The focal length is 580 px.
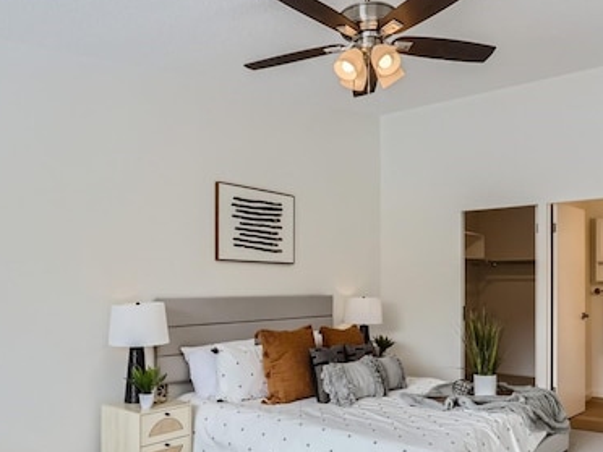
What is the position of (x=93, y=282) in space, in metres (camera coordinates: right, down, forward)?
(-1.35, 0.37, 3.69)

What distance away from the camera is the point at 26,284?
11.1 ft

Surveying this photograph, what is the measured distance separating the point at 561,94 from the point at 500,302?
280 centimetres

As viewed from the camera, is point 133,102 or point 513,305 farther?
point 513,305

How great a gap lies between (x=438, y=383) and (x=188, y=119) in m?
2.78

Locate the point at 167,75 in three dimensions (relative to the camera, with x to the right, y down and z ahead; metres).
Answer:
(-0.96, -1.07, 4.26)

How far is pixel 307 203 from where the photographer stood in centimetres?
523

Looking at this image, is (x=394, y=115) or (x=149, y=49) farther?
(x=394, y=115)

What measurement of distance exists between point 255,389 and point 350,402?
665mm

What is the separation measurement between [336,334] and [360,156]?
6.71ft

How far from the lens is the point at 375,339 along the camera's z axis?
5.26 meters

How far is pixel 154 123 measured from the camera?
417cm

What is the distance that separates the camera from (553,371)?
4.96 meters

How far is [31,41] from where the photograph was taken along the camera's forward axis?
357 cm

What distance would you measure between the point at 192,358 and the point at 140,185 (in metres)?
1.26

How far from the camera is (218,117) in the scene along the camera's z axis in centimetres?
457

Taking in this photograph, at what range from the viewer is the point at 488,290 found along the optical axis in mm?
7015

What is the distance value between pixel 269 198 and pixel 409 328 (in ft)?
6.66

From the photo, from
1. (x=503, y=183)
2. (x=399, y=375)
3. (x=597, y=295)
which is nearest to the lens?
(x=399, y=375)

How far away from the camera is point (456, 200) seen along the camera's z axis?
5.55 meters

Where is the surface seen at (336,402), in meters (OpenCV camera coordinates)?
(0.23, 1.15, 3.66)

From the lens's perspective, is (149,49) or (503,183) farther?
(503,183)

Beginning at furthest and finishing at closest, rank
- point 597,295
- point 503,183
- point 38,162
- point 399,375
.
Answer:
1. point 597,295
2. point 503,183
3. point 399,375
4. point 38,162
